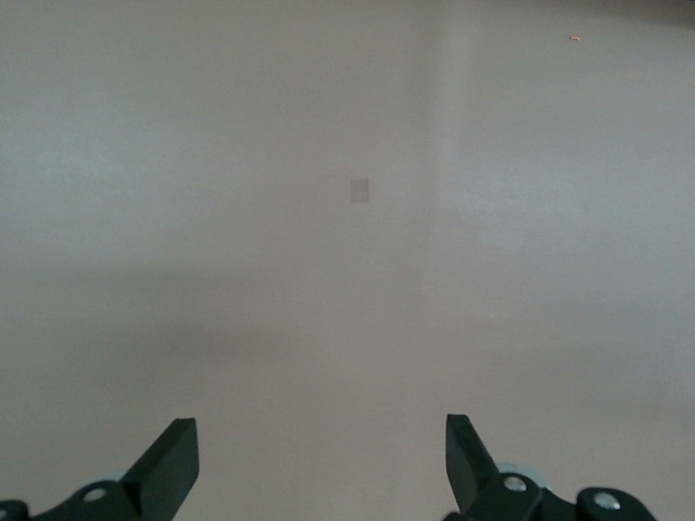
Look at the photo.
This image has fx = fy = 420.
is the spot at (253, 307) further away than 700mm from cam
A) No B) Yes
A)
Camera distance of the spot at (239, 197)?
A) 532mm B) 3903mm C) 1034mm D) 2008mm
A)
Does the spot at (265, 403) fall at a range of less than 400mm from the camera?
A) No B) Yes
A)
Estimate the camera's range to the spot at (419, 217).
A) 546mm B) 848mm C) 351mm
A)
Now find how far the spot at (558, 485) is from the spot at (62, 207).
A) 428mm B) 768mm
B)
